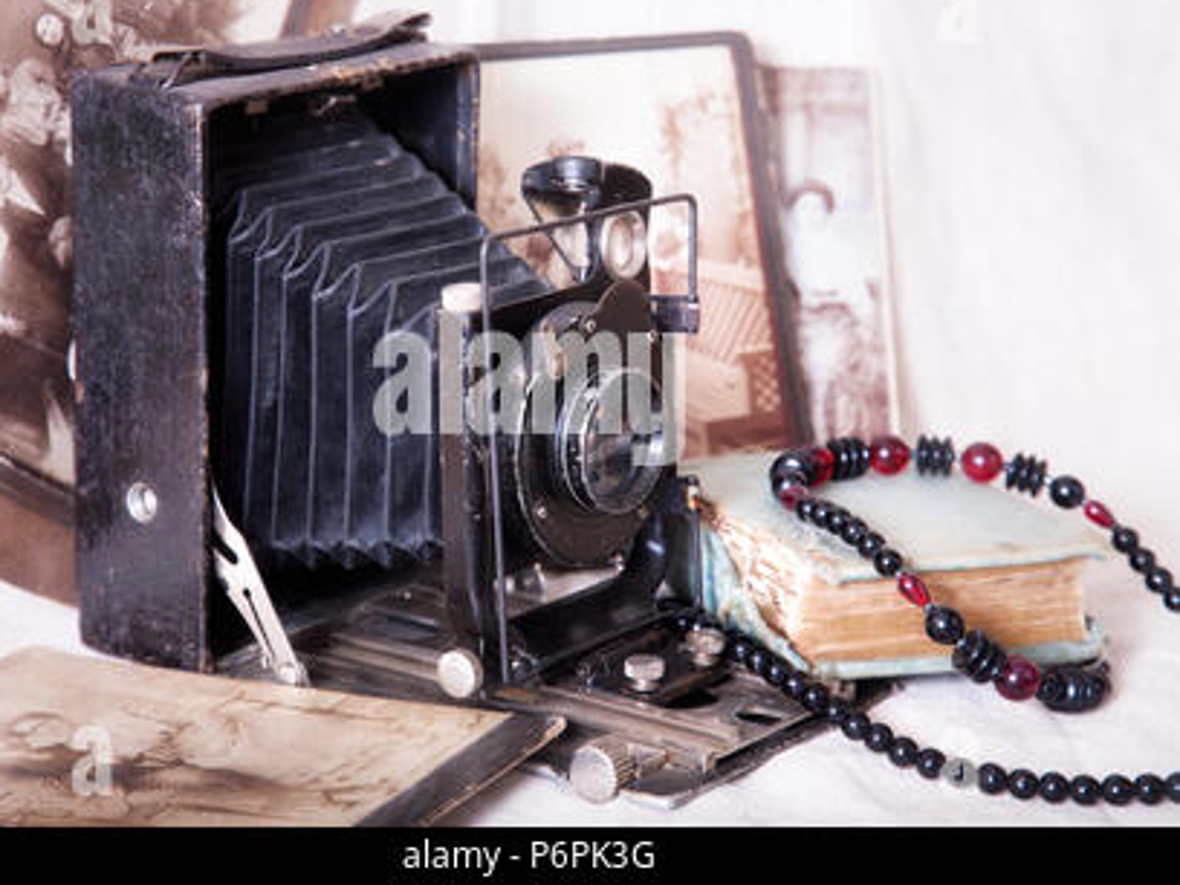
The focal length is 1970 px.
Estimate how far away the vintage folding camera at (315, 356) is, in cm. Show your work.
Opposite edges: (414, 13), (414, 699)
Real size ≈ 17.3 cm
Size in the image = 699 - 13 = 686 px
Distance = focal length × real size / size in the image = 1970 × 17.3 / 686 = 49.7 cm
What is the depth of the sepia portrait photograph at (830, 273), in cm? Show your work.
Opposite edges: (816, 66), (865, 434)
Real size ≈ 12.6 cm
Size in the image = √((865 - 816)² + (434 - 66)²) = 371 px
Distance = focal length × real size / size in the image = 1970 × 12.6 / 371 = 66.9 cm
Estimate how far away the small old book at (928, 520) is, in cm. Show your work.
Opposite edges: (697, 548), (1103, 548)
Real size ≈ 10.2 cm
Size in the image = 1103 - 697 = 406 px
Distance = focal length × real size / size in the image = 1970 × 10.2 / 406 = 49.5 cm
